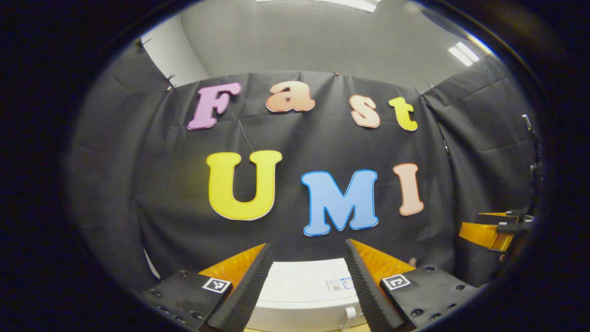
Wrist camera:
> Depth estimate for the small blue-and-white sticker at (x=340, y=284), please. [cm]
30.8
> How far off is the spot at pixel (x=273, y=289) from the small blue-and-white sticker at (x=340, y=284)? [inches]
7.3
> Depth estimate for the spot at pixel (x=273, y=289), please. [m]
0.303
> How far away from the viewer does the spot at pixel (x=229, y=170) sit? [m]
0.633
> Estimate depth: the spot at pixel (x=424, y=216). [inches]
24.0
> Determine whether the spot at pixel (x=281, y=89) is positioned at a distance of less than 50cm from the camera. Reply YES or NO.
NO
